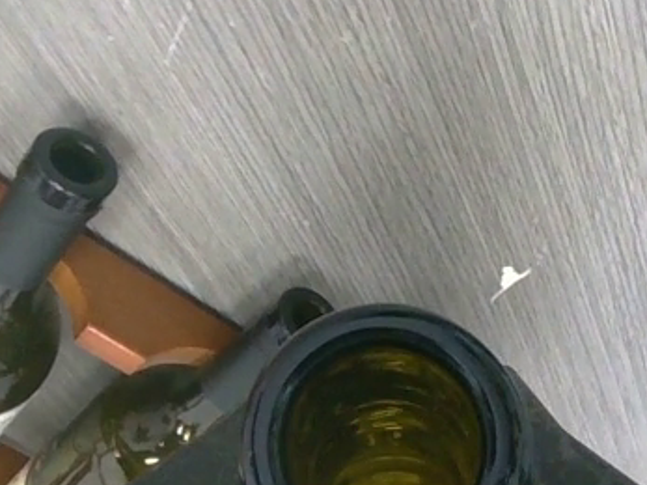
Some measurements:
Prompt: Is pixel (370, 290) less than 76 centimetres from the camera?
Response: yes

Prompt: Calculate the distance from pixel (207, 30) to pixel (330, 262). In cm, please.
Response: 10.2 centimetres

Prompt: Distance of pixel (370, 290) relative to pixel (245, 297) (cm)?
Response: 5.6 centimetres

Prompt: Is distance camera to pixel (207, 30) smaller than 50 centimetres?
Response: yes

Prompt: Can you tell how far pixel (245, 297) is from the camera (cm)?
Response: 34.5 centimetres

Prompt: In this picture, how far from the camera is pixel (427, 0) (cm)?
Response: 23.3 centimetres

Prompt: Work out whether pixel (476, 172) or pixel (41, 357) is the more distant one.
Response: pixel (41, 357)

